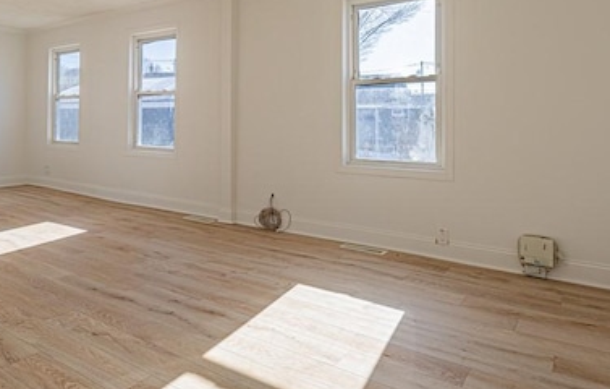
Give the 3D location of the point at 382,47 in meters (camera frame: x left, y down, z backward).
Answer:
(-0.65, -1.27, -4.30)

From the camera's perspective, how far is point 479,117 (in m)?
3.85

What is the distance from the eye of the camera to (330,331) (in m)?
2.52

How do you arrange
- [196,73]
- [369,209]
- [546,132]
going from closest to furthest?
[546,132] → [369,209] → [196,73]

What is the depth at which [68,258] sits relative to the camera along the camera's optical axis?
353cm

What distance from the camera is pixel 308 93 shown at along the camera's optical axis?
4593 mm

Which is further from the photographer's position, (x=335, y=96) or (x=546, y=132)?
(x=335, y=96)

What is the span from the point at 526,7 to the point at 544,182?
1238mm

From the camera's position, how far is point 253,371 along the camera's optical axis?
2.05 m

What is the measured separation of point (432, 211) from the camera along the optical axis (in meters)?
4.08

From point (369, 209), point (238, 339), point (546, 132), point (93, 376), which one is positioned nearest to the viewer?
point (93, 376)

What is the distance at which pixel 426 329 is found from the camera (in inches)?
103

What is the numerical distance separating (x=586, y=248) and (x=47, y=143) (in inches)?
279

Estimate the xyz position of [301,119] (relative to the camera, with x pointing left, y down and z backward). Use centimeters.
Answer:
(6, -73, -466)

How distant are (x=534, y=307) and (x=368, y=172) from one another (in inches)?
68.0

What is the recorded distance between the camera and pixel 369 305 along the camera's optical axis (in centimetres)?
292

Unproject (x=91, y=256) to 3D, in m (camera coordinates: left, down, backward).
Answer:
(1.71, 0.50, -3.62)

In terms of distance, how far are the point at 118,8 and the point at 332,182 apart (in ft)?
12.7

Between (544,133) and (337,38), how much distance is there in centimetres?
185

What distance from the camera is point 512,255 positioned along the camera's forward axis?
12.4 ft

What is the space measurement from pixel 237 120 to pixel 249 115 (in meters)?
0.18

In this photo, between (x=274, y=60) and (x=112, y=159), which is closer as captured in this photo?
(x=274, y=60)

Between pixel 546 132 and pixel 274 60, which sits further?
pixel 274 60
